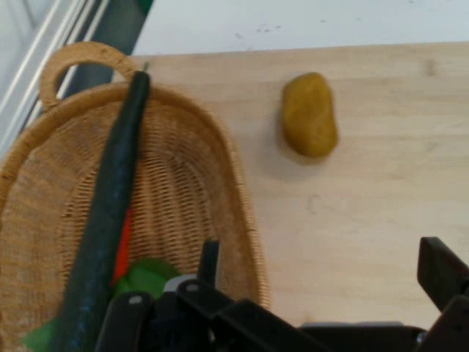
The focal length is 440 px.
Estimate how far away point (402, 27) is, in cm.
53.9
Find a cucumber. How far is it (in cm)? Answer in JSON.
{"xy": [89, 291], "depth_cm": 38.0}
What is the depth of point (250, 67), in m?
0.539
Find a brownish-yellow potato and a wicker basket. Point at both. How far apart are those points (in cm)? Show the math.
Brownish-yellow potato: at (310, 130), depth ≈ 43.9 cm
Wicker basket: at (191, 197), depth ≈ 48.0 cm
Difference across the image ≈ 14.0 cm
Depth difference = 48.0 - 43.9 = 4.1 cm
Distance = √(difference across the image² + depth difference²) = √(14.0² + 4.1²) = 14.6 cm
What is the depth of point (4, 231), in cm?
46.3
